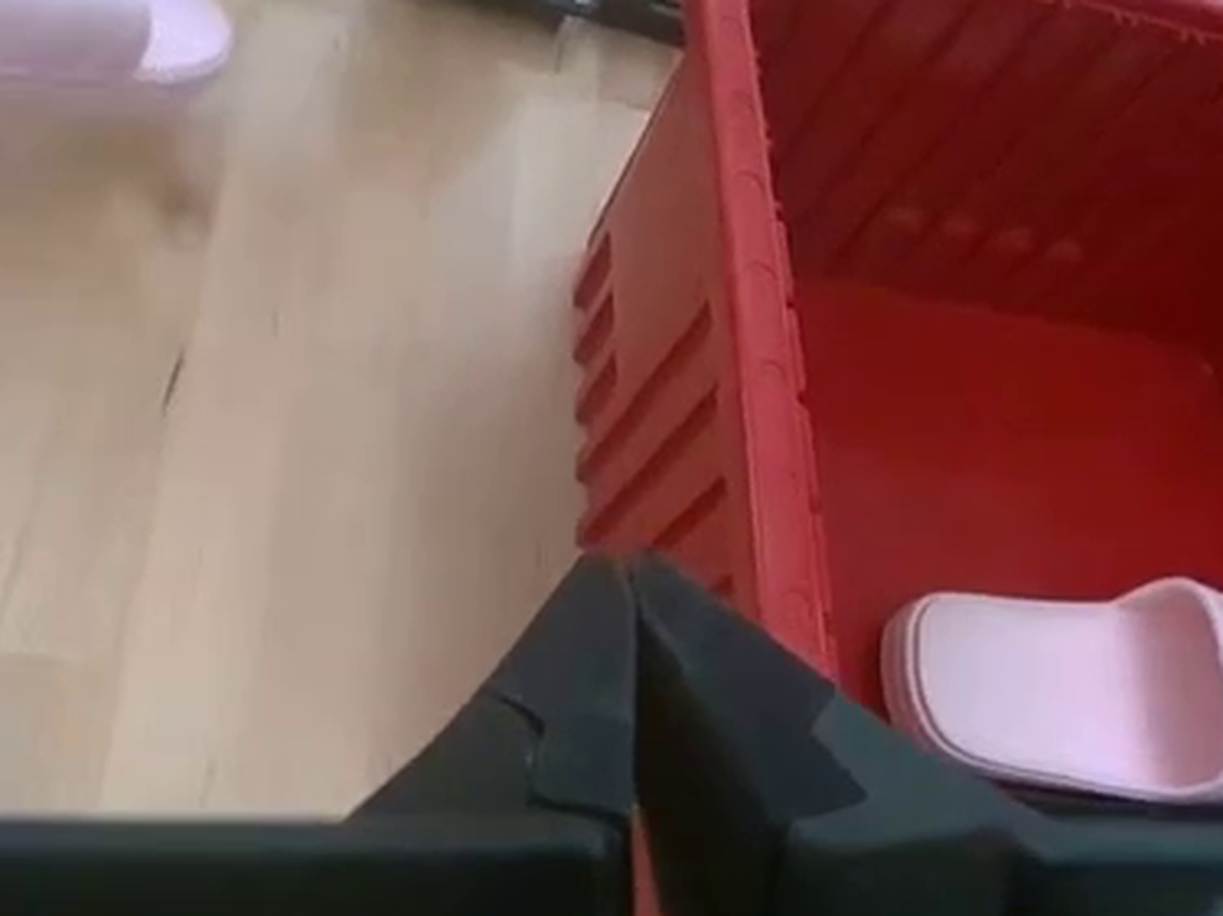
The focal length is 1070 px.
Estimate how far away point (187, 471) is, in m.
0.428
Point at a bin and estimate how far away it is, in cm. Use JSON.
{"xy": [1068, 295], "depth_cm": 58.3}
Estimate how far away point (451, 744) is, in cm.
7.0
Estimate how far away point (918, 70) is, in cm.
44.1
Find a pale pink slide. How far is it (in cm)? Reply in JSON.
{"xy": [1156, 699], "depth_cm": 47.2}
